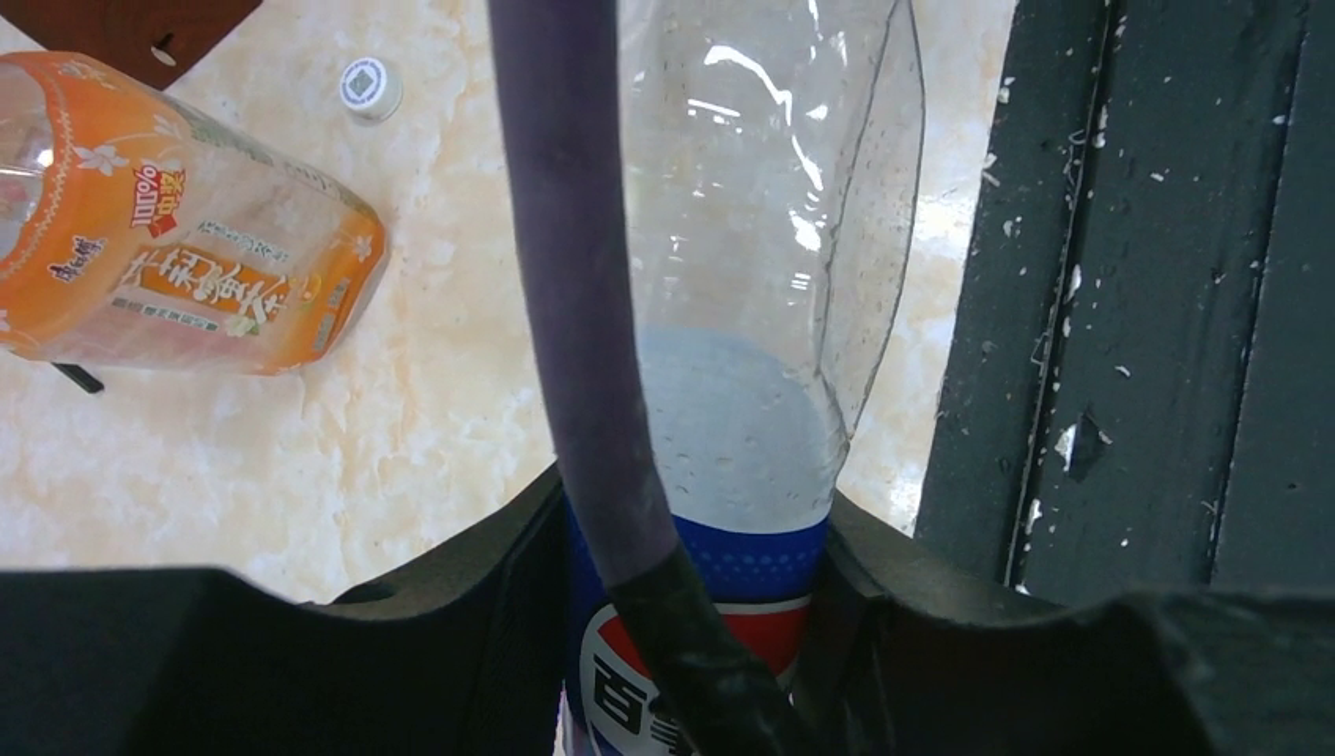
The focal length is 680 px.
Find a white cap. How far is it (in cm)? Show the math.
Location: (369, 85)
Endpoints: (345, 68), (394, 110)
Span in pixels = √((394 - 345)² + (110 - 68)²) = 65 px
Real span ≈ 3.5 cm
Depth = focal length · real span / span in pixels = 680 · 3.5 / 65 = 36.6 cm
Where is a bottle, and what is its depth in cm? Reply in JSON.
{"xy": [192, 252], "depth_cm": 25.3}
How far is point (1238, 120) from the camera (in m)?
0.257
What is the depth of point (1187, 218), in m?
0.259
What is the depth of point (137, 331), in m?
0.256
